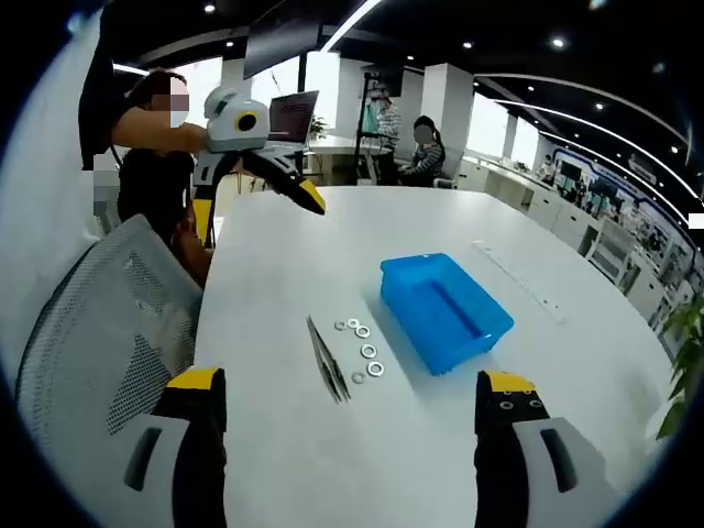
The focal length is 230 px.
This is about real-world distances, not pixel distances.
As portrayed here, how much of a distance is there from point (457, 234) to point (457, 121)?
4090 millimetres

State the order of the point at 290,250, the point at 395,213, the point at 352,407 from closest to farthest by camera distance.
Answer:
1. the point at 352,407
2. the point at 290,250
3. the point at 395,213

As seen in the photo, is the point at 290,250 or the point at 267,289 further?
the point at 290,250

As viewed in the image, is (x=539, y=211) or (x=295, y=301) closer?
(x=295, y=301)

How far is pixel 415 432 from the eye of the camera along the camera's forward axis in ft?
0.579

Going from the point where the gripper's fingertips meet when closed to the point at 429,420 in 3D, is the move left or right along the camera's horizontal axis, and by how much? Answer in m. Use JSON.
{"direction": "right", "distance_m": 0.072}

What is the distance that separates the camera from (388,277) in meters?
0.302

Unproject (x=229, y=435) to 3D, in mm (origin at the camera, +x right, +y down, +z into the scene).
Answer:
(-116, 155, 152)

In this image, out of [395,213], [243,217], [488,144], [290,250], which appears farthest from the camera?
[488,144]

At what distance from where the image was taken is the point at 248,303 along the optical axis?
0.299m

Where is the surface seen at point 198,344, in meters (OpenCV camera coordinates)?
(-0.190, 0.094, 0.228)

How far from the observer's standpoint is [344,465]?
14.7cm

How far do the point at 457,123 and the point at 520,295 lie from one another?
14.036 ft

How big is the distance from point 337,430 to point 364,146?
2264 mm

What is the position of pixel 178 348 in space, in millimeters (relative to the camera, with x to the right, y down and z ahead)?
(-238, 108, 237)

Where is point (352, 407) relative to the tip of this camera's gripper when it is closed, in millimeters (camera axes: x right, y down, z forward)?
(-5, 74, 73)

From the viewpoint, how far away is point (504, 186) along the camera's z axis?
8.494 feet

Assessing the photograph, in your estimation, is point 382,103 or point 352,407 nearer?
point 352,407

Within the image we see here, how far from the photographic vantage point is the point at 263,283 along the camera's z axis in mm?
337

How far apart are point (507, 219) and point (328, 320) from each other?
0.806 meters

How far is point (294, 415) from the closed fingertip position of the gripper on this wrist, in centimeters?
11.5

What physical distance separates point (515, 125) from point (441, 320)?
21.701 ft

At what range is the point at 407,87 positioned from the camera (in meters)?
3.468

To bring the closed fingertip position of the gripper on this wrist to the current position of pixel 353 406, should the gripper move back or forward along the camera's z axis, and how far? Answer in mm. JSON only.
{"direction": "forward", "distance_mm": 74}

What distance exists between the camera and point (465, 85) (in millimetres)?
2847

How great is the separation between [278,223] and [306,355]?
351 millimetres

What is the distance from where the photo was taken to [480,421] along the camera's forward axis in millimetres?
69
